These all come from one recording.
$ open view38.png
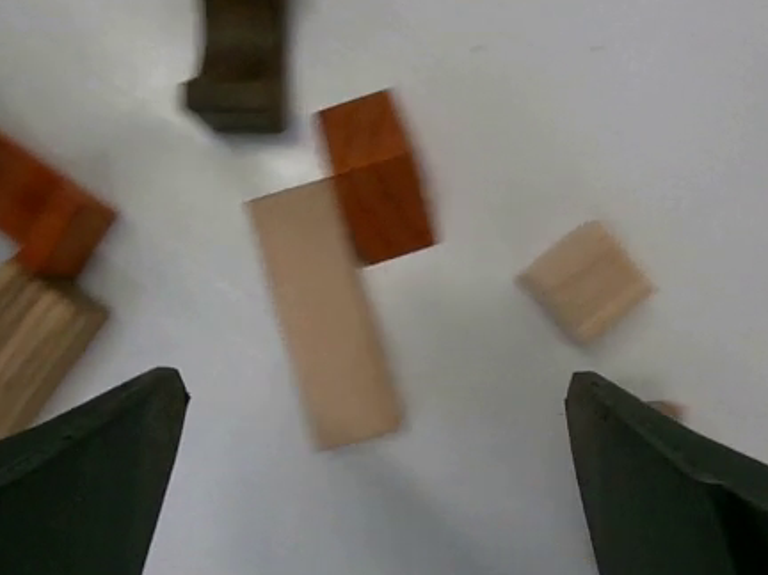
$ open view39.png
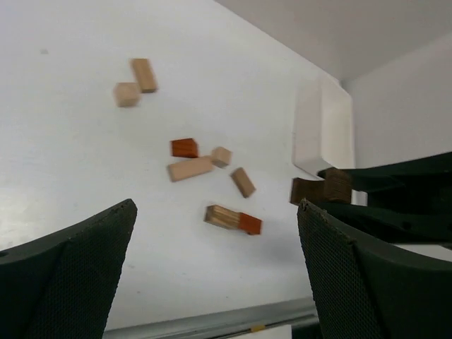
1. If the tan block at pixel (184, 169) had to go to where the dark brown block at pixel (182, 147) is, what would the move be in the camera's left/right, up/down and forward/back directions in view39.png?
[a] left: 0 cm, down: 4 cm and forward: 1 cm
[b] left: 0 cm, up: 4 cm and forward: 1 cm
b
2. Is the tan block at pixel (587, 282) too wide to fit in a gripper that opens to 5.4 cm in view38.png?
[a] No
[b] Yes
a
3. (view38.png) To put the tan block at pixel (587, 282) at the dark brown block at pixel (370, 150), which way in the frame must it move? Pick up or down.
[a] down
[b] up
b
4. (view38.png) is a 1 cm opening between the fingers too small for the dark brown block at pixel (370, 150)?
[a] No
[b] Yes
b
